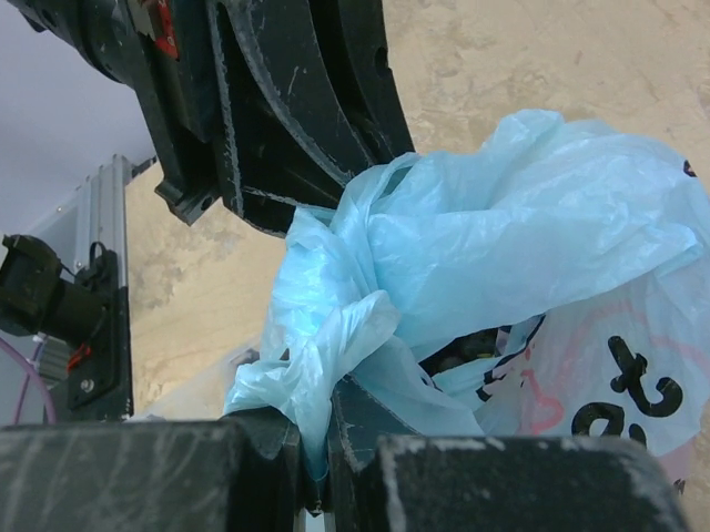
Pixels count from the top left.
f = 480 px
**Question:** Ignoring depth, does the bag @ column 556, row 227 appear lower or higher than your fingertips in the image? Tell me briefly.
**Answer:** The bag @ column 556, row 227 is higher in the image.

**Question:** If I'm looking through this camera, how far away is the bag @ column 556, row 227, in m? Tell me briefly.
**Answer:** Roughly 0.124 meters from the viewpoint.

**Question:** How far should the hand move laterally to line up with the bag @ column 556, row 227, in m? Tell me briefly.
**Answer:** 0.063 meters to the right, roughly.

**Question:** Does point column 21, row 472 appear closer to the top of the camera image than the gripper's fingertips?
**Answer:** No.

